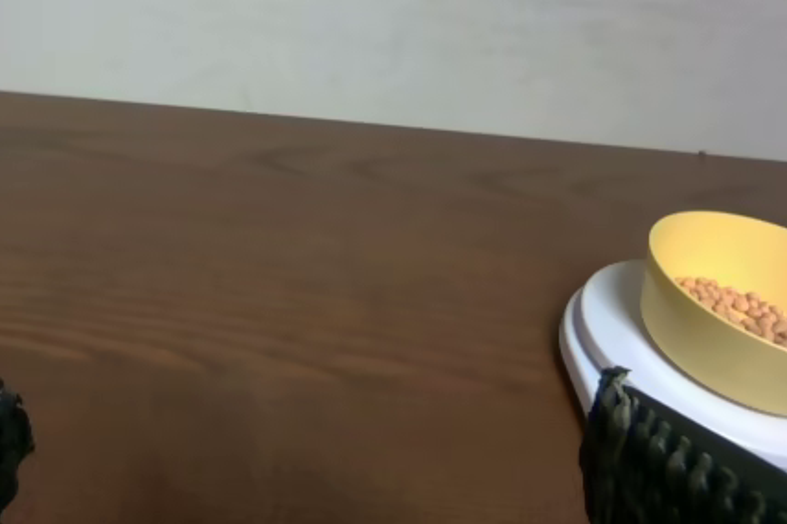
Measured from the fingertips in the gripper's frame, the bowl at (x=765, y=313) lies 0.250 m right, 0.122 m down and 0.196 m forward.
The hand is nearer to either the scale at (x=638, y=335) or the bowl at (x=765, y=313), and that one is the scale.
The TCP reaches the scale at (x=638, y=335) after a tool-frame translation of 0.173 m right, 0.125 m down and 0.181 m forward.
